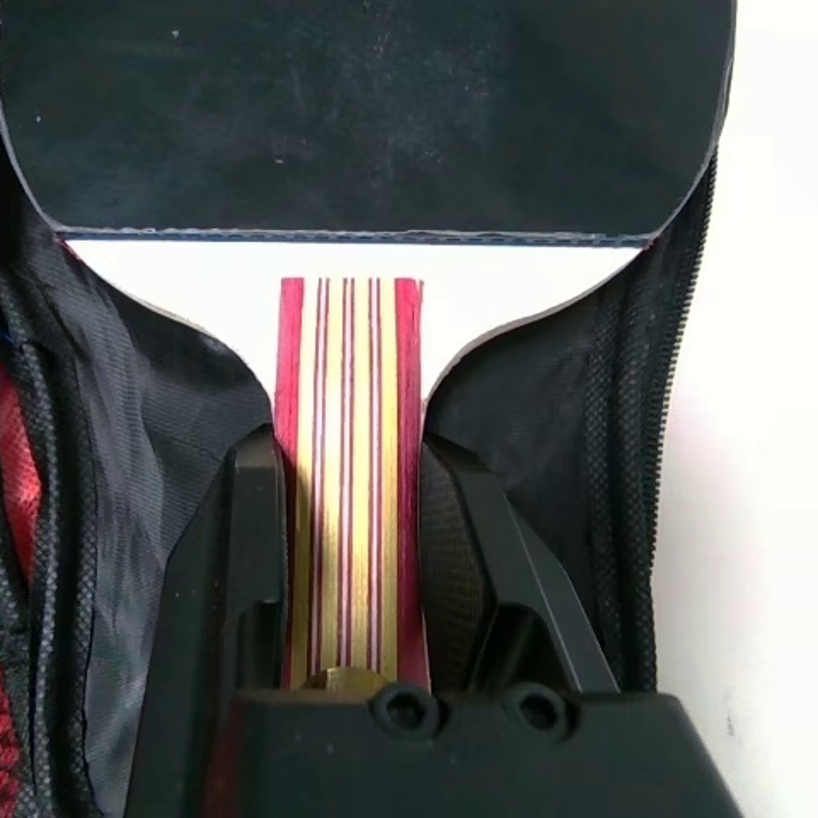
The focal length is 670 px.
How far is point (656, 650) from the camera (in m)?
0.138
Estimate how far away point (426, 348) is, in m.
0.132
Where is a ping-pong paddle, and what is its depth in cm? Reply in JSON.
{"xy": [357, 188], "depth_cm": 13.6}
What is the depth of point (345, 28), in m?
0.135
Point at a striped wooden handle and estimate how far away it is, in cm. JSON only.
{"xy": [348, 401], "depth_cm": 12.6}
